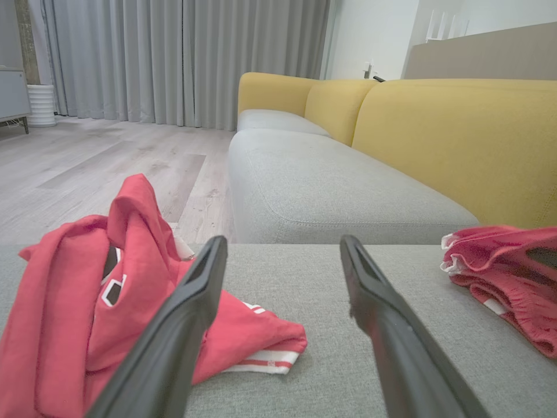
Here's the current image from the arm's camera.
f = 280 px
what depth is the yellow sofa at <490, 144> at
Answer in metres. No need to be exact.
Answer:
roughly 0.73 metres
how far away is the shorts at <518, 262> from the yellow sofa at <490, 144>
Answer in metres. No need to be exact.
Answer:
roughly 0.61 metres
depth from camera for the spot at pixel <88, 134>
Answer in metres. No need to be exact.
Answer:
roughly 2.49 metres
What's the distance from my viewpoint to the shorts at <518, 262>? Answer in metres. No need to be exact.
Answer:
roughly 0.26 metres
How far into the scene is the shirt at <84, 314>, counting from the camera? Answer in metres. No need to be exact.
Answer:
roughly 0.17 metres
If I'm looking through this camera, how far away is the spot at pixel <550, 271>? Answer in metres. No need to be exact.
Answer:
roughly 0.24 metres
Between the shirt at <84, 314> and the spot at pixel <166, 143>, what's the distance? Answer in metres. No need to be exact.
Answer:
roughly 2.54 metres
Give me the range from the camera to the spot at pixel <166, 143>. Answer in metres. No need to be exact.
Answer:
roughly 2.48 metres
